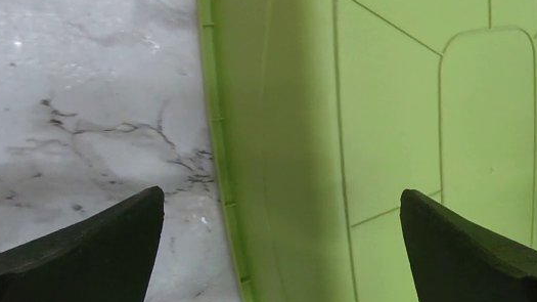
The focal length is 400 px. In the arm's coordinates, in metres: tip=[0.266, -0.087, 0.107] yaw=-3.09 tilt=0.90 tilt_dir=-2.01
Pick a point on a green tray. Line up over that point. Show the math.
Green tray: pixel (396, 44)
Going straight down, the gripper lands at: (203, 164)
Error right in the image ≈ 0.067 m
Error up in the image ≈ 0.062 m
Image right, in the arm's axes = (cos(yaw), sin(yaw)) = (cos(-3.09), sin(-3.09)) = (-0.999, -0.052)
Image up, in the arm's axes = (-sin(yaw), cos(yaw)) = (0.052, -0.999)
Move = error right × image right + error up × image up = 0.067 × (-0.999, -0.052) + 0.062 × (0.052, -0.999) = (-0.064, -0.065) m
Target = tip + move = (0.266, -0.087) + (-0.064, -0.065) = (0.202, -0.152) m
Distance to move = √((-0.064)² + (-0.065)²) = 0.091 m
Lined up before the move (within 0.02 m)? 0.091 ≥ 0.02, so no
